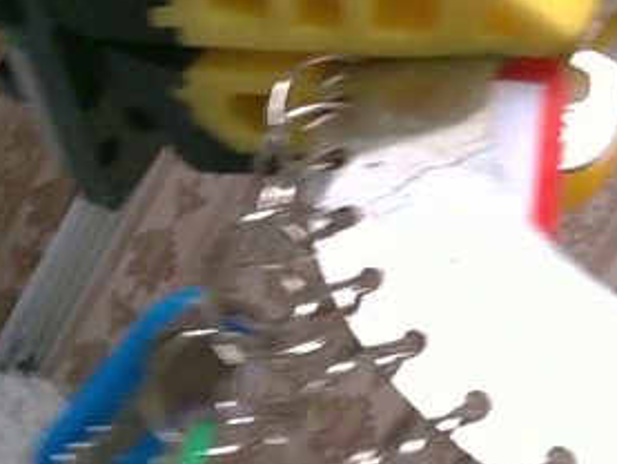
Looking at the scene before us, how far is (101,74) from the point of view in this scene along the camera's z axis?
15.5 cm

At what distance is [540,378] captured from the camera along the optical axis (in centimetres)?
9.9

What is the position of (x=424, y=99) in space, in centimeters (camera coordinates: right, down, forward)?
(1.7, -1.9, 13.2)

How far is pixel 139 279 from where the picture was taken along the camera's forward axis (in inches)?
34.75

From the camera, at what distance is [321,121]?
13.4cm

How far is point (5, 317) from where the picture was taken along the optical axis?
0.91 meters

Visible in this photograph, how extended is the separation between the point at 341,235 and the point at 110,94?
61mm

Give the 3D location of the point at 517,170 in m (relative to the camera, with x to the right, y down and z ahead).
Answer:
(0.029, -0.008, 0.122)

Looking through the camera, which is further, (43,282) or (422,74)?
(43,282)

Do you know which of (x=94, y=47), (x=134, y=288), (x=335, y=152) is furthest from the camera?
(x=134, y=288)

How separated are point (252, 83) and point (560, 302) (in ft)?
0.21

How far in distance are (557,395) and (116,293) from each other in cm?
82.9

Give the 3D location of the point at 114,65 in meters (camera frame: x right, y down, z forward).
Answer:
(-0.033, -0.028, 0.150)

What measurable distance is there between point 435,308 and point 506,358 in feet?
0.04

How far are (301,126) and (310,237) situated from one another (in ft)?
0.07

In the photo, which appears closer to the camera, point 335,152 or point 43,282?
point 335,152

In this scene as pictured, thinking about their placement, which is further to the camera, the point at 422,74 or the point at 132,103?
the point at 132,103

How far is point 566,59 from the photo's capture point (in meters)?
0.14

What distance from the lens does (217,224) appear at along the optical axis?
0.84 meters

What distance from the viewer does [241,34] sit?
0.14 m

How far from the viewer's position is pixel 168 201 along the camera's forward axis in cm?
88.4

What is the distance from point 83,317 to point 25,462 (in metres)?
0.23

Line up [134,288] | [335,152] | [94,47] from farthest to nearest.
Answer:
[134,288] > [94,47] > [335,152]
